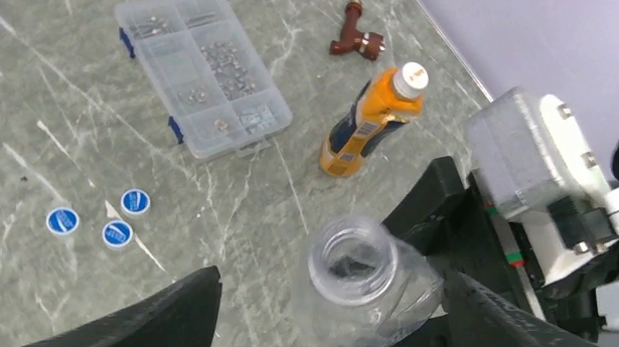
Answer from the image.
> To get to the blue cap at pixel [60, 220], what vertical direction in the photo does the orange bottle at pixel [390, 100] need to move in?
Down.
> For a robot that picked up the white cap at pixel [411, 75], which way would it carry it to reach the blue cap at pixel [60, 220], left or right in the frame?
Left.
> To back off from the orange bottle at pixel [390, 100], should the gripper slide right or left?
Left.
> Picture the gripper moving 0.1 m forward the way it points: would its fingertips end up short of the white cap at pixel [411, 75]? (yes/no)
Yes.
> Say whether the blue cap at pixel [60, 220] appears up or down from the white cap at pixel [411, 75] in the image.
Down.
